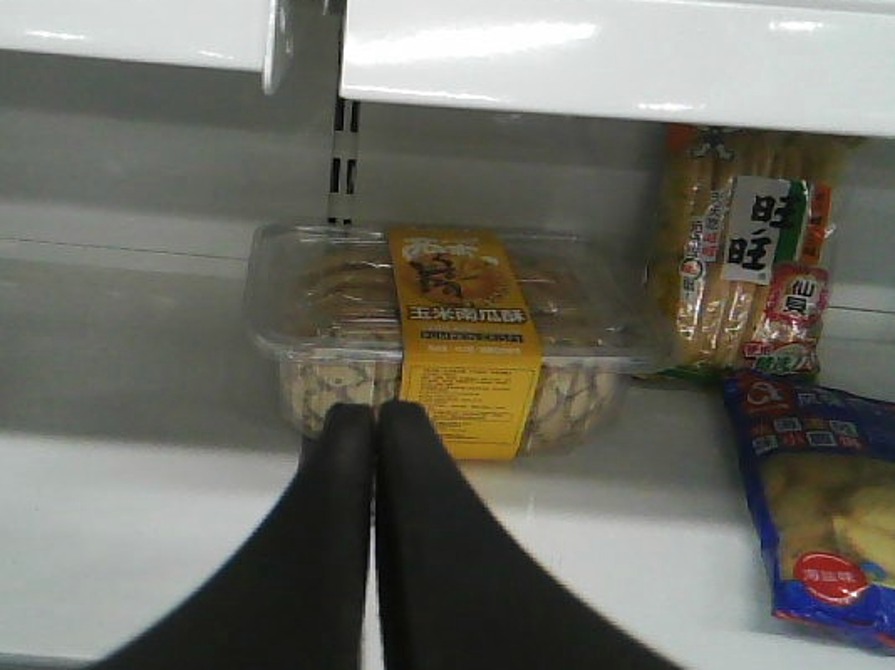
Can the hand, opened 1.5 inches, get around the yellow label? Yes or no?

No

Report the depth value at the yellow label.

The depth is 17.2 inches.

